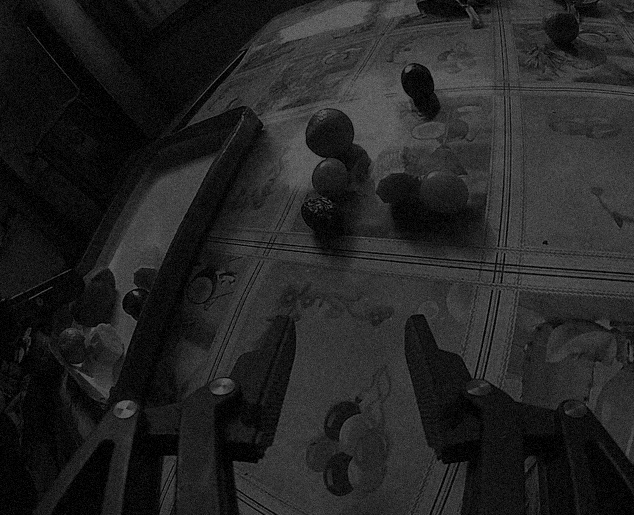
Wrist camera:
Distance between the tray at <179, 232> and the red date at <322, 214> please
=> 11.4 centimetres
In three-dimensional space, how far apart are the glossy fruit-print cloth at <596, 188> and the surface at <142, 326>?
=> 29.2 centimetres
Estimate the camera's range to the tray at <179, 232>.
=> 23.3 centimetres
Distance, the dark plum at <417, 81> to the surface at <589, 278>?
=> 17.9 centimetres
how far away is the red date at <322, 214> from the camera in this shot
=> 19.1 centimetres
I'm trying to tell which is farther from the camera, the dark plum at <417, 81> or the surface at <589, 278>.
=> the dark plum at <417, 81>
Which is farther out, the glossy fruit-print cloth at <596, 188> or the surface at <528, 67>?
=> the surface at <528, 67>
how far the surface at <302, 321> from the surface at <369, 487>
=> 9.4 centimetres
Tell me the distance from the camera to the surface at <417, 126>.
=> 21.5 centimetres
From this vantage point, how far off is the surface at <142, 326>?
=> 20.3 centimetres
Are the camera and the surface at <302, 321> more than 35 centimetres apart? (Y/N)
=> N
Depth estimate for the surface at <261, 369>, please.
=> 9.0 centimetres
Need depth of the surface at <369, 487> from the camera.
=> 11.8 centimetres
